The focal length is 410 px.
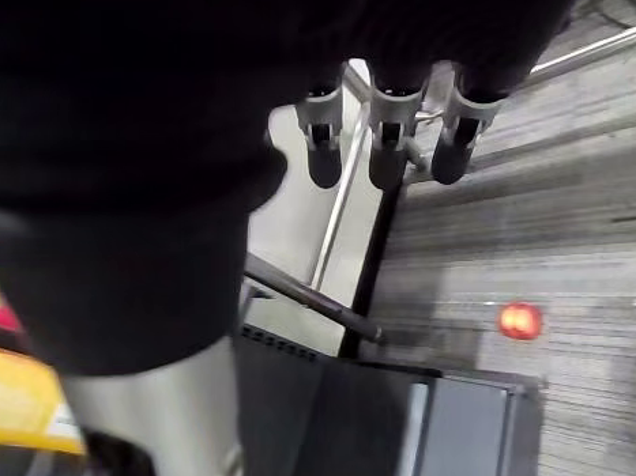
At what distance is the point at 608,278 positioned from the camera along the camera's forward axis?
2.021ft

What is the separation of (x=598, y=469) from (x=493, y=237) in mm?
407

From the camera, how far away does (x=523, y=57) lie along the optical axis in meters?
0.07

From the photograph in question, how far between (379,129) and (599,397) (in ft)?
1.99

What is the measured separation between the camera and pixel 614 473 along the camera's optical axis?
50.1 cm

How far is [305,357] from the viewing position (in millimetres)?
765

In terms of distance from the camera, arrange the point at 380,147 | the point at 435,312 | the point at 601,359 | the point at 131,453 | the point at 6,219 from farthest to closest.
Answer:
the point at 435,312 > the point at 601,359 > the point at 380,147 > the point at 131,453 > the point at 6,219

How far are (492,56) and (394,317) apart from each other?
0.80 meters

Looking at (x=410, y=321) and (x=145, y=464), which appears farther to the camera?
(x=410, y=321)

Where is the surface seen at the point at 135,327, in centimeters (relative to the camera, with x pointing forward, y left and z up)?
(6.2, 2.7, -1.3)

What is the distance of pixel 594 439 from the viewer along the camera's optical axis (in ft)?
1.74

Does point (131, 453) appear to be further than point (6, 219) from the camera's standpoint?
Yes

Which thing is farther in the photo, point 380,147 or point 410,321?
point 410,321

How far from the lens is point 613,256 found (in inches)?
24.65

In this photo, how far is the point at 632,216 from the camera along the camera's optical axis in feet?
2.07

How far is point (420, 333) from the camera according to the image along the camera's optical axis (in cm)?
78.4

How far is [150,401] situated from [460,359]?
2.347ft

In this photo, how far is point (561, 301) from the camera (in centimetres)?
64.4

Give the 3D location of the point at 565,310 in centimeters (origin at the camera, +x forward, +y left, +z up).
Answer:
(63.2, -39.2, -11.5)

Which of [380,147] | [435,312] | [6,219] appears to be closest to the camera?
[6,219]

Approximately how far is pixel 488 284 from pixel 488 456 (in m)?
0.30

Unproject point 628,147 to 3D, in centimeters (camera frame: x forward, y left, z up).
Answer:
(68.4, -52.1, 15.2)

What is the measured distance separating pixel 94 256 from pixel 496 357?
0.72 metres
